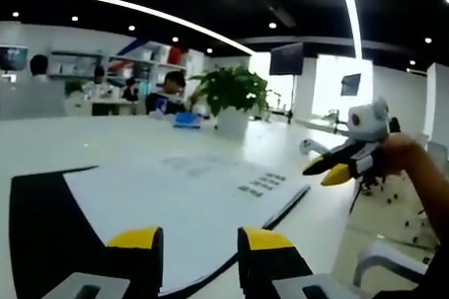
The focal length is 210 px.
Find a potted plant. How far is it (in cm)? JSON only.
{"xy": [232, 90], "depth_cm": 82.5}
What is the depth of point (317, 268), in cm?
16.5
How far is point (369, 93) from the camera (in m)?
3.67
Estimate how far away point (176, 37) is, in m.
5.84
